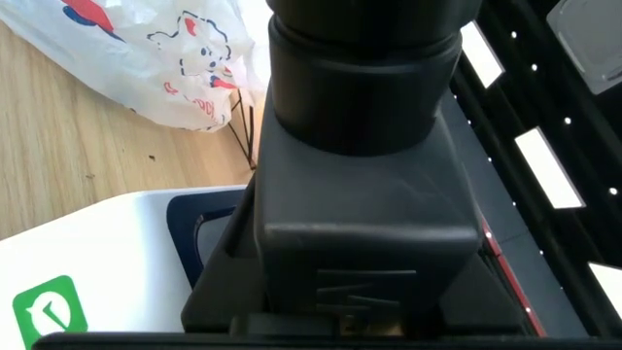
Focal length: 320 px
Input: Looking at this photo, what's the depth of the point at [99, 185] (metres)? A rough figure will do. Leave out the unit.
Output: 0.16
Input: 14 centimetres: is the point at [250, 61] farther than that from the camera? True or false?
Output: True
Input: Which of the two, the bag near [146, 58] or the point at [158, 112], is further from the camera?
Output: point at [158, 112]
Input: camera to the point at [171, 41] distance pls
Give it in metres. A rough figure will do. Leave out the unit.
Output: 0.18
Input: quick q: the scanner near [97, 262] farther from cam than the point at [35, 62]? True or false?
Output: False
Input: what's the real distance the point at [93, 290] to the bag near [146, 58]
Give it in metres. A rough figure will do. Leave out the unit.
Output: 0.14
